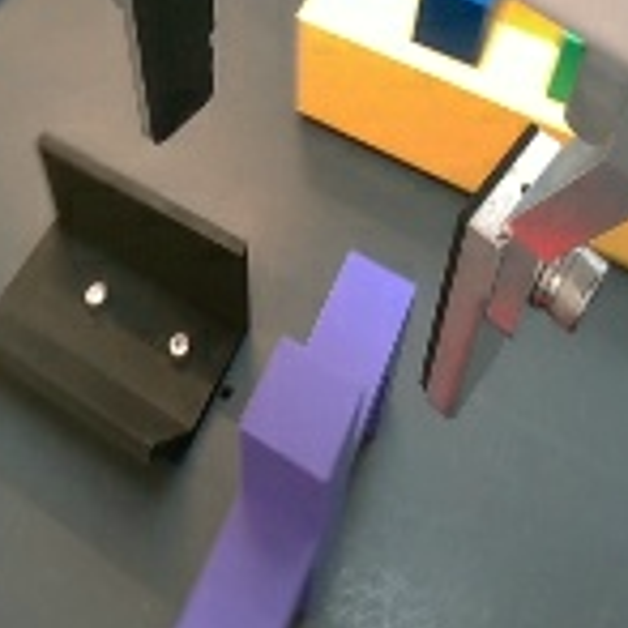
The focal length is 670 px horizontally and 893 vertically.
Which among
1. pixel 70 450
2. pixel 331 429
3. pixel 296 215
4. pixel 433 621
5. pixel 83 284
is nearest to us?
pixel 331 429

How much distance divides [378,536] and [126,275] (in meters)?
0.163

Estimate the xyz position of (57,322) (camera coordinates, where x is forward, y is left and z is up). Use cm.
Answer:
(33.0, 13.0, -0.3)

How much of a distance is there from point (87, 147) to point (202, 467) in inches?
7.00

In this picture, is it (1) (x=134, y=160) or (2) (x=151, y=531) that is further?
(1) (x=134, y=160)

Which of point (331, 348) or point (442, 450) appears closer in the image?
point (331, 348)

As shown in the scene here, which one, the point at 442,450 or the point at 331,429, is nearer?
the point at 331,429

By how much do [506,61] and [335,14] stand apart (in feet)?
0.305

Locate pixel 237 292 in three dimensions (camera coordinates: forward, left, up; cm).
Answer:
(32.0, 3.7, 0.7)

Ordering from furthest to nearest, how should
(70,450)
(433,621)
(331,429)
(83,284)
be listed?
(83,284), (70,450), (433,621), (331,429)

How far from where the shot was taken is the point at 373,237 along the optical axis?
37.5cm

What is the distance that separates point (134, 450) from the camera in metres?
0.270

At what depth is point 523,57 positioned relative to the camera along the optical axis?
364 millimetres

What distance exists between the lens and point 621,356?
0.348 m

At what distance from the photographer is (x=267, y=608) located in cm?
21.3

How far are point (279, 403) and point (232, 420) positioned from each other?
0.115 m

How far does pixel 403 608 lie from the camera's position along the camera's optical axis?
28.3 cm

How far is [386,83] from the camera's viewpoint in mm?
372

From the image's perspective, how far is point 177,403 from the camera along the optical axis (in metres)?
0.313

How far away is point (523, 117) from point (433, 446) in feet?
0.438

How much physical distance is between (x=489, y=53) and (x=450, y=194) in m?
0.060

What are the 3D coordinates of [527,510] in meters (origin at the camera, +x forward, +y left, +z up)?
(0.307, -0.097, -0.067)

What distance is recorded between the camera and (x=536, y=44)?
36.9 cm
